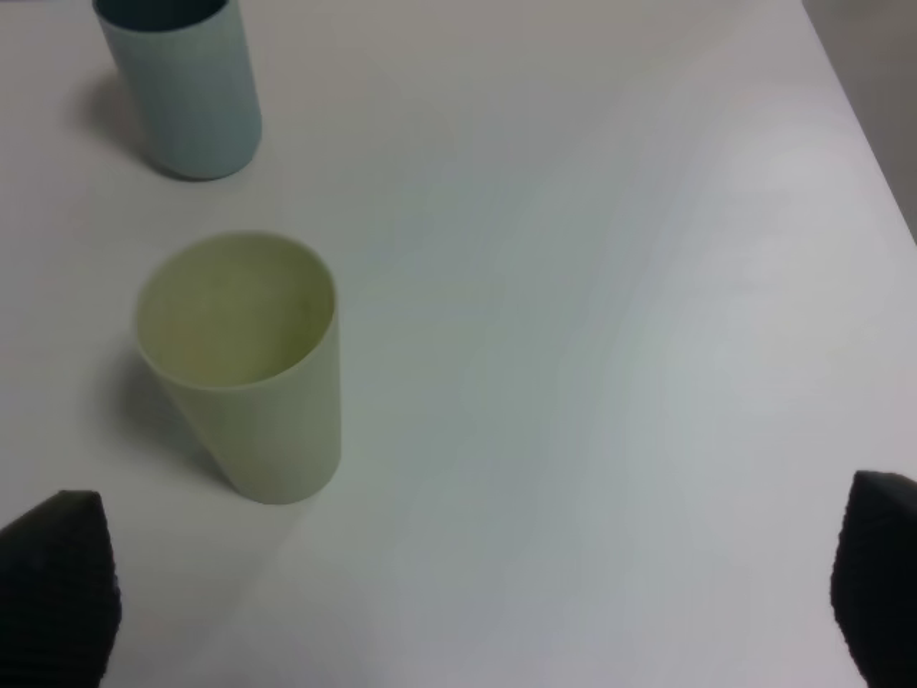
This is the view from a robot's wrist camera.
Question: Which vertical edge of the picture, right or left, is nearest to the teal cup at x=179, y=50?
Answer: left

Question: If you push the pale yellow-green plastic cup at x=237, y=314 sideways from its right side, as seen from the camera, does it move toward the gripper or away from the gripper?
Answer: away from the gripper

